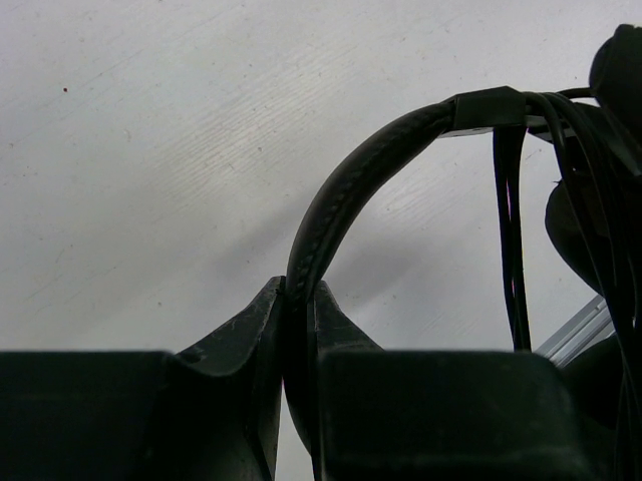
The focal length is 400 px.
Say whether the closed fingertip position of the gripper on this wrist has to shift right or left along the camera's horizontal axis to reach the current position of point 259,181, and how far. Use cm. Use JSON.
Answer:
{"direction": "left", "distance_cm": 3.4}

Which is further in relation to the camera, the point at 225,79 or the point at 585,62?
the point at 585,62

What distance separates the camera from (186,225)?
279 mm

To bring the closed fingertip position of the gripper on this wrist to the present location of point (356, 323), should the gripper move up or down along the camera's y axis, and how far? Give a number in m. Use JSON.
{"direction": "down", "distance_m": 0.047}

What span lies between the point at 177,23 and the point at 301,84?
0.093 meters

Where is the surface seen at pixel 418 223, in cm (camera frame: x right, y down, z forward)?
(8.7, -1.7, 32.4)

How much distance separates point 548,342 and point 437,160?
0.206 meters

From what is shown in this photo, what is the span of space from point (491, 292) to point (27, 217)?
361 millimetres

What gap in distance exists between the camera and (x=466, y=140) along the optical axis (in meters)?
0.327

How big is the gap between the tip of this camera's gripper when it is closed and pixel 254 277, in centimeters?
15.1

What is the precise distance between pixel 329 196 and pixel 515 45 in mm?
309

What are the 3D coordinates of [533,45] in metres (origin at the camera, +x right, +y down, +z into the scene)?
(0.188, -0.170, 0.333)

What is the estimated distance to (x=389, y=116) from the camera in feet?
1.011

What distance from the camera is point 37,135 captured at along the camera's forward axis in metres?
0.250

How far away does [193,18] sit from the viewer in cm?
26.6

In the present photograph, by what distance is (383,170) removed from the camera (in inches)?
4.67

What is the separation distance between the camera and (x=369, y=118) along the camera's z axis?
304mm

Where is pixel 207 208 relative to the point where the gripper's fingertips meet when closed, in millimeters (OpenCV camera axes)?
(-71, -42, 132)

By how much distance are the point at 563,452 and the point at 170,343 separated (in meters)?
0.289

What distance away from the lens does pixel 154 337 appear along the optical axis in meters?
0.281

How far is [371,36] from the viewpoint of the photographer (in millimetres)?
298

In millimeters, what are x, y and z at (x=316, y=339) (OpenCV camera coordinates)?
(1, 21, 86)

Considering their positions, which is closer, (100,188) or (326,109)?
(100,188)

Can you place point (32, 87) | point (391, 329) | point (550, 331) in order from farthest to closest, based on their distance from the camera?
point (550, 331) > point (391, 329) > point (32, 87)

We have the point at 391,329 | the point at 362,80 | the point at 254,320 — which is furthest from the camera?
the point at 391,329

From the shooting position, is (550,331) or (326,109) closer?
(326,109)

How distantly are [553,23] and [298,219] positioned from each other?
281 millimetres
